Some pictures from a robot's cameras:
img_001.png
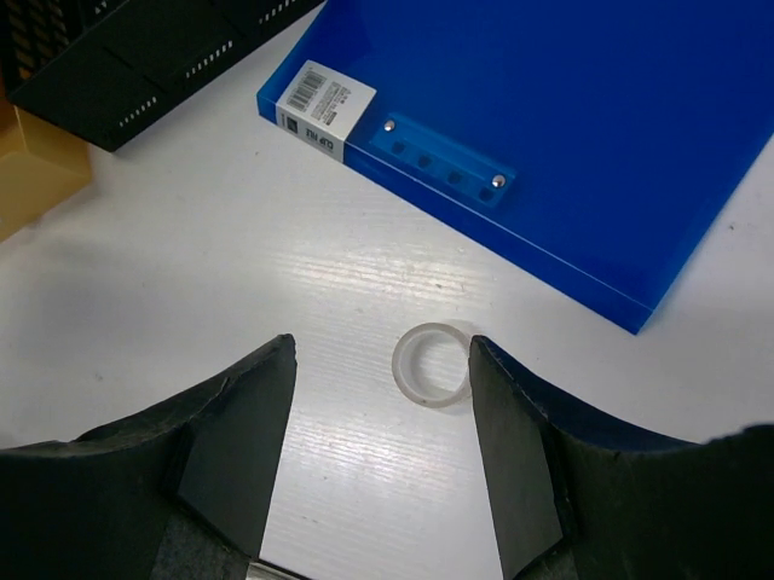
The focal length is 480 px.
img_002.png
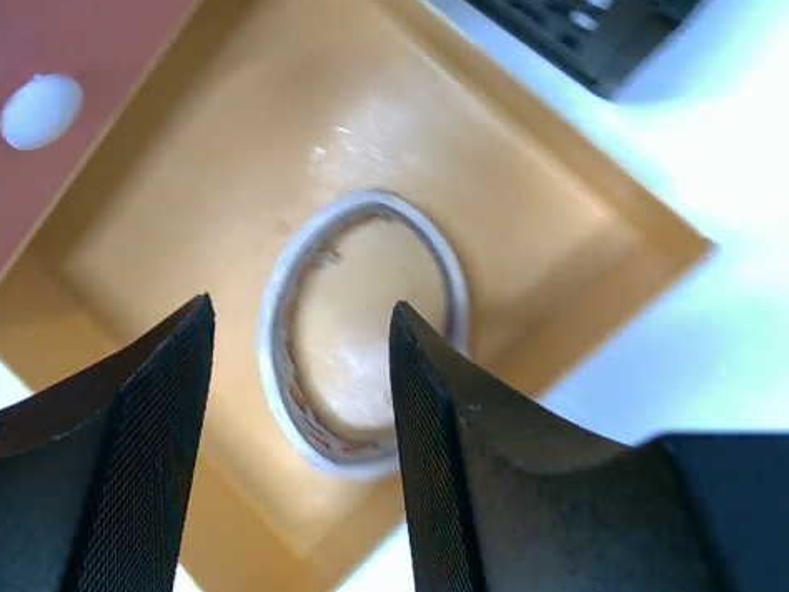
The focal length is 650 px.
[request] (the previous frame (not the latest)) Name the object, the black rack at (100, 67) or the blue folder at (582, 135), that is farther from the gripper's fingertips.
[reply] black rack
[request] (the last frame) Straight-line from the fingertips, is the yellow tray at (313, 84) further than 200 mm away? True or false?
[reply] False
